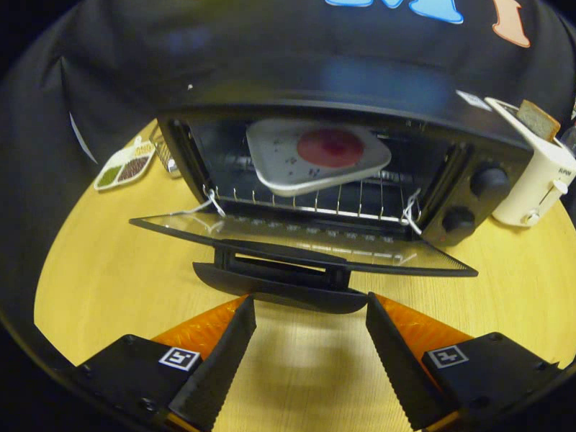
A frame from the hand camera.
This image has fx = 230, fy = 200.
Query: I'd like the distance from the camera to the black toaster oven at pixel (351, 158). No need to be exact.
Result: 25 cm.
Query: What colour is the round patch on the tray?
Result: The round patch is red.
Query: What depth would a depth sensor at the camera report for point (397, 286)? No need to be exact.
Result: 20 cm.
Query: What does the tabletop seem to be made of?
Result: Light wood
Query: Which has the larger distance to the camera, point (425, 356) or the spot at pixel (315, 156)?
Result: The spot at pixel (315, 156).
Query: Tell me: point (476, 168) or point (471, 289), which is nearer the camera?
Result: Point (476, 168).
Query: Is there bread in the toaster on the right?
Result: Yes, a slice sticks out.
